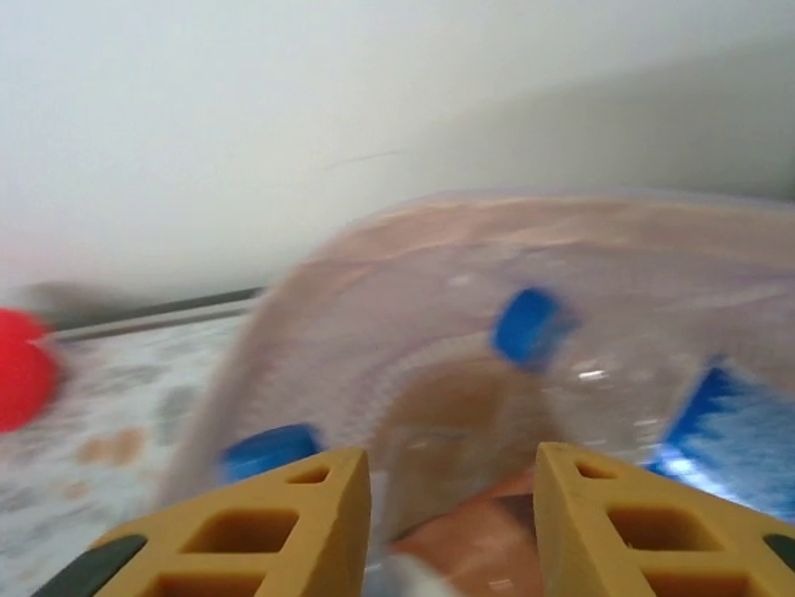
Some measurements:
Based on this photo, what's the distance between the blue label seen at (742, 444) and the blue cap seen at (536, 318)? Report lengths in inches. Just about 3.2 in.
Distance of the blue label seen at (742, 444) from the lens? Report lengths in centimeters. That's 16.6 cm.
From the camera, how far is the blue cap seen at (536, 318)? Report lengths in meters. Somewhere near 0.217 m.
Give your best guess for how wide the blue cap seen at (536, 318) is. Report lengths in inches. It's about 1.0 in across.
